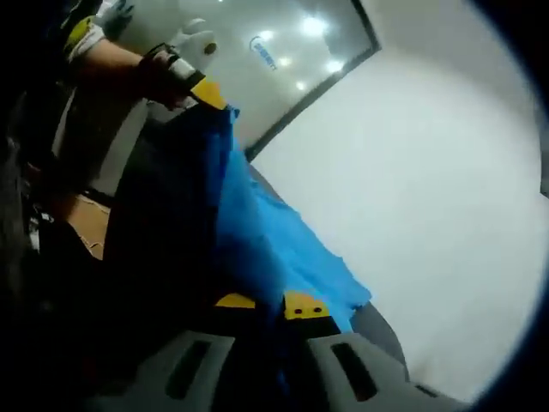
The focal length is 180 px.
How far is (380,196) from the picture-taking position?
25.65 inches

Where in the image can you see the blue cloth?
(257, 232)

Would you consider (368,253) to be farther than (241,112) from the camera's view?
No

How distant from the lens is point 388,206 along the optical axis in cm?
61.9

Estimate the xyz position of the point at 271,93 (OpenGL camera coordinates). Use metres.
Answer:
(-0.013, 0.675, -0.946)

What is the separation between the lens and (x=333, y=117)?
929mm

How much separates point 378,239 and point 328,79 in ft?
3.634

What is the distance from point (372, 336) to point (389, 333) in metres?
0.230

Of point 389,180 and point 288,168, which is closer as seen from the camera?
point 389,180

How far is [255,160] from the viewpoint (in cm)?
114.7

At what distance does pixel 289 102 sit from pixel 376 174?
0.728 m

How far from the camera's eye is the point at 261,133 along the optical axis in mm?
1115

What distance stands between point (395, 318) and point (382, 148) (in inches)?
28.61

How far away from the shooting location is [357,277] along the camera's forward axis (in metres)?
0.596

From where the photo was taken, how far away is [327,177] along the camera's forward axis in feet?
2.697

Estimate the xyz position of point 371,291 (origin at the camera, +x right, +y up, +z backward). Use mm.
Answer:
(360, -321, -545)

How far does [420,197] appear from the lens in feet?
1.789

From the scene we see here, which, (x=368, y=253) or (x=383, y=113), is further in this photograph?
(x=383, y=113)
